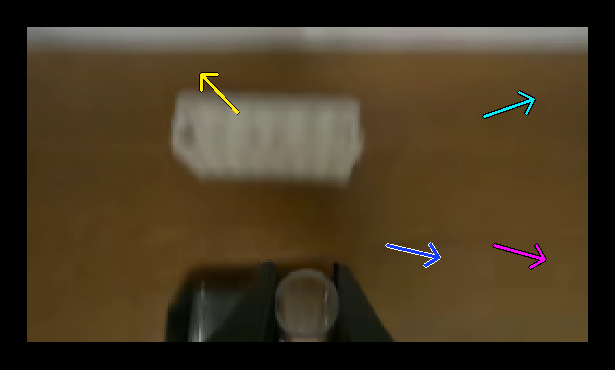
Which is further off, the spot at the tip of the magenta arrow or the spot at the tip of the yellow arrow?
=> The spot at the tip of the yellow arrow is deeper.
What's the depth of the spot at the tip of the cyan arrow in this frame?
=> Roughly 0.401m from the viewpoint.
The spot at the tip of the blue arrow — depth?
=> That's 0.351m.
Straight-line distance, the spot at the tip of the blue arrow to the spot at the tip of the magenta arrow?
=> Somewhere around 0.118m.
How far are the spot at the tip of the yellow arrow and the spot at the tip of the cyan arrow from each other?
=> My estimate is 0.423m.
